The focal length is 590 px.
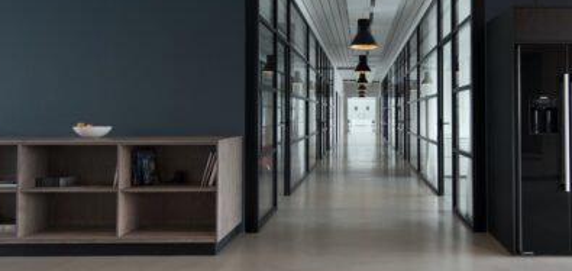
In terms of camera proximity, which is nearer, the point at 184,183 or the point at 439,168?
the point at 184,183

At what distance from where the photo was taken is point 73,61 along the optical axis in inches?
235

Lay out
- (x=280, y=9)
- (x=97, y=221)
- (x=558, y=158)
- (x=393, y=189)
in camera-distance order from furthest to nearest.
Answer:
(x=393, y=189), (x=280, y=9), (x=97, y=221), (x=558, y=158)

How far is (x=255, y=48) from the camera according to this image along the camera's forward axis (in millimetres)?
5929

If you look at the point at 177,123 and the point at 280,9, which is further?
the point at 280,9

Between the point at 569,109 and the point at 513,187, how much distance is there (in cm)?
80

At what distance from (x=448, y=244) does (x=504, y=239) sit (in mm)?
509

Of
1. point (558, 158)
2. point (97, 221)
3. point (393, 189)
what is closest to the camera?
point (558, 158)

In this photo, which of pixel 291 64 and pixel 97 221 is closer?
pixel 97 221

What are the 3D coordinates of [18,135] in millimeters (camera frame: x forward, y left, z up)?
(5953, 2570, 0)

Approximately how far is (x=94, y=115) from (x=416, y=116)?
7.38m

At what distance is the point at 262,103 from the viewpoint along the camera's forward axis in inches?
257

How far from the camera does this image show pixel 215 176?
525 centimetres

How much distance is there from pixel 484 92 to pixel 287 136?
3.36 metres

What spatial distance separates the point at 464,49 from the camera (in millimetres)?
6588

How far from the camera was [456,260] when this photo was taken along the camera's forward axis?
15.7 feet

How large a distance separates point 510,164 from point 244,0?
117 inches

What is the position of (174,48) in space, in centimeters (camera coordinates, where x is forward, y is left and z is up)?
(591, 108, 85)

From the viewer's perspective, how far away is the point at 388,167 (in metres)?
13.3

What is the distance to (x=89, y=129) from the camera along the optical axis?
5378mm

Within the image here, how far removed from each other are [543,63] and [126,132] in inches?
154

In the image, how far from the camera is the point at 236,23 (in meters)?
5.89

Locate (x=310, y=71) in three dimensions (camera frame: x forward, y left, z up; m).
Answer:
(11.61, -0.50, 1.25)
